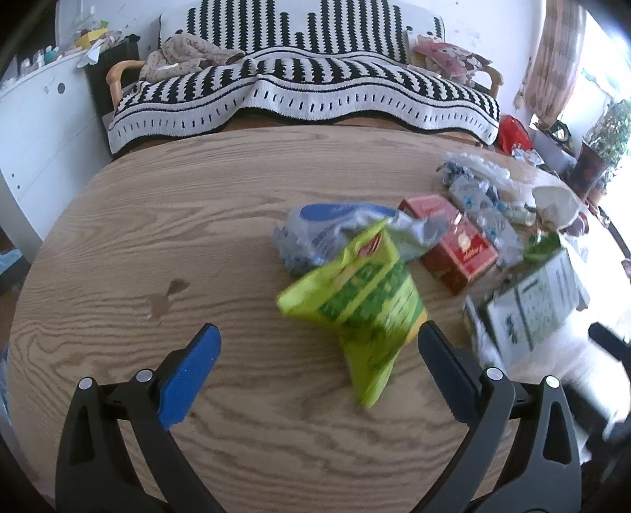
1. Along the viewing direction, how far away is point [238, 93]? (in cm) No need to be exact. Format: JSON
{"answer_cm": 61}
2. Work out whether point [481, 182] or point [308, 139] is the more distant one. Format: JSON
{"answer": "point [308, 139]"}
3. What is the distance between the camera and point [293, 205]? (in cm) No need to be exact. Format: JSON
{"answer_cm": 23}
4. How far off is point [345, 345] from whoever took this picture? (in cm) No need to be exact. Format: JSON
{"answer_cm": 12}
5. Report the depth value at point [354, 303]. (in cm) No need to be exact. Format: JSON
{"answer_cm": 11}
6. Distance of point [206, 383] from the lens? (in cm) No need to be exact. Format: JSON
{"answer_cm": 13}
